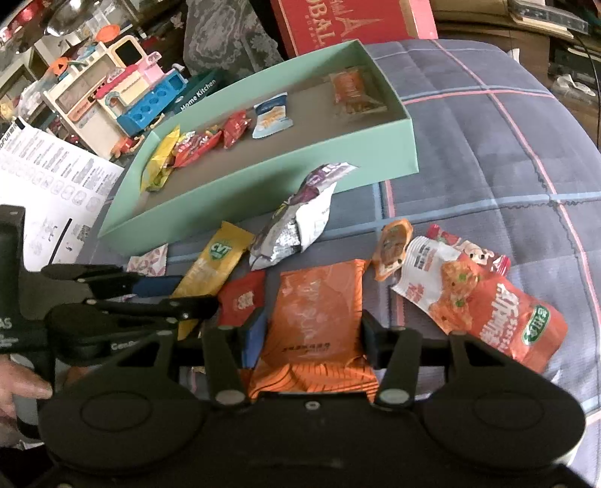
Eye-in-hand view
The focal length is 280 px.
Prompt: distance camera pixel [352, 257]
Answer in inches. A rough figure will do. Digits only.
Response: 8

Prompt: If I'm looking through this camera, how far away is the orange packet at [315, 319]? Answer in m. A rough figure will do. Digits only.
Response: 0.13

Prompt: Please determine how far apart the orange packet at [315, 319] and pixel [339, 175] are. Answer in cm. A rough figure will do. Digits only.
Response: 10

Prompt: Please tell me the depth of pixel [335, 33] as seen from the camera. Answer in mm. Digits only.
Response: 472

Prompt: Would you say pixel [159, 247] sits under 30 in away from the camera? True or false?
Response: True

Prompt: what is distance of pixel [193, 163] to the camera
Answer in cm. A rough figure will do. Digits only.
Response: 38

